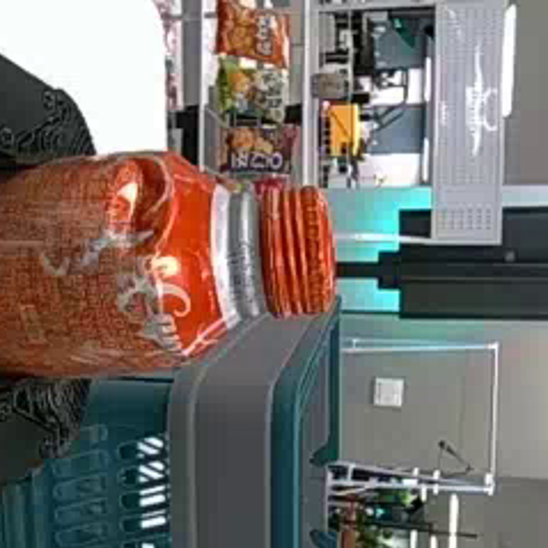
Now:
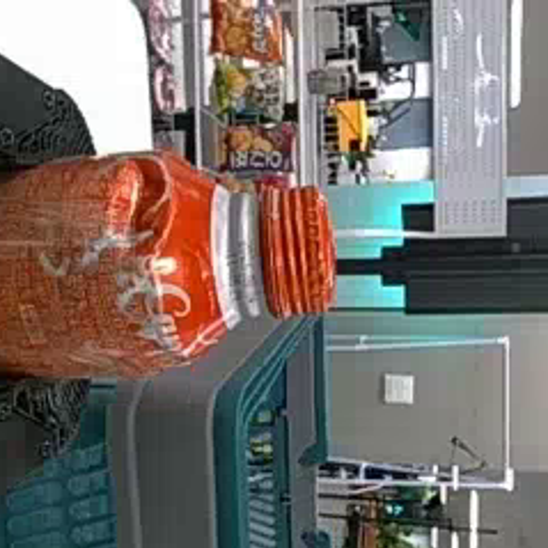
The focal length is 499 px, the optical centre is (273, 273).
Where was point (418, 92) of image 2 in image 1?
[411, 98]
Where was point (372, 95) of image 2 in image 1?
[365, 99]
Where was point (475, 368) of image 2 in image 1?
[463, 373]
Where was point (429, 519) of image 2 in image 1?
[410, 522]
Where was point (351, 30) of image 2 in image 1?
[347, 35]
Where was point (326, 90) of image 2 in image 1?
[328, 94]
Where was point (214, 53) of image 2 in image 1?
[218, 53]
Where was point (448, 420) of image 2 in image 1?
[435, 424]
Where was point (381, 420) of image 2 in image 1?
[371, 423]
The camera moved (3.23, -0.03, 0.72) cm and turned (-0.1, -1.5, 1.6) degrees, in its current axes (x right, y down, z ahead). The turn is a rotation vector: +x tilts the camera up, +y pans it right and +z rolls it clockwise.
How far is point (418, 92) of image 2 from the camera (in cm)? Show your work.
Same point in image 1: (411, 98)
Lens distortion: small
Without the rotation = (411, 98) rotated by (0.1, 1.5, -1.6) degrees = (420, 92)
Disparity in x = 420 - 418 = 2 px, too small to triangulate
Depth ≈ 860.4 cm
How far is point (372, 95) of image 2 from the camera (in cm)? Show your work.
Same point in image 1: (365, 99)
Lens distortion: small
Without the rotation = (365, 99) rotated by (0.1, 1.5, -1.6) degrees = (374, 94)
Disparity in x = 374 - 372 = 2 px, too small to triangulate
Depth ≈ 891.2 cm
